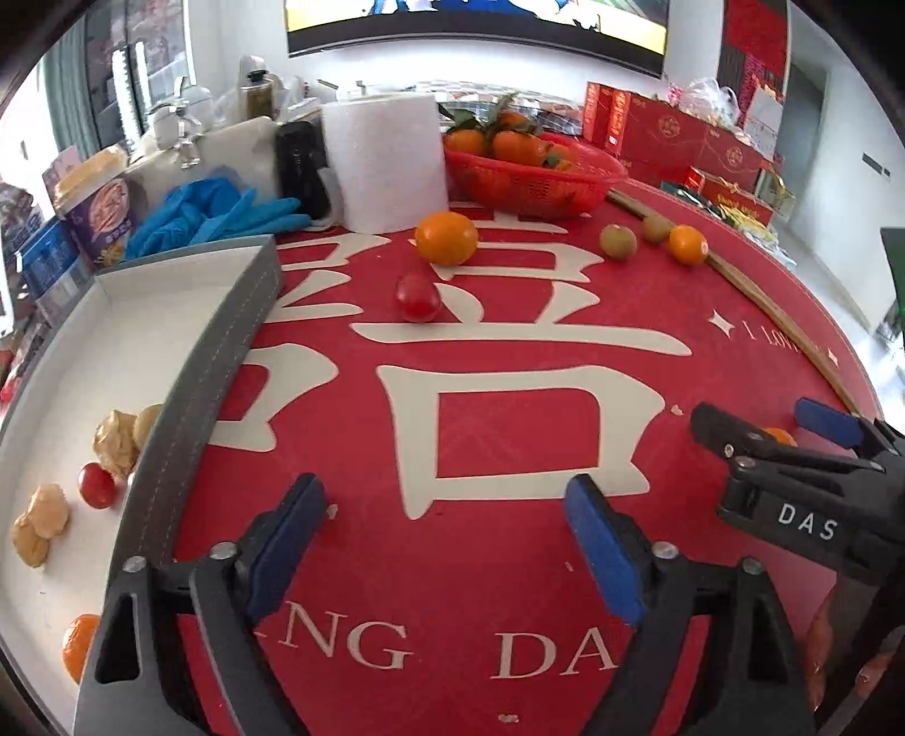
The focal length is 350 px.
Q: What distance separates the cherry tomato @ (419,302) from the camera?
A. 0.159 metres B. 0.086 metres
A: A
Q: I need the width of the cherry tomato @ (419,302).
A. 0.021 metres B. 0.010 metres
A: A
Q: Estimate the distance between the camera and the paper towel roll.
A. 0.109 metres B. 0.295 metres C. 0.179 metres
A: C
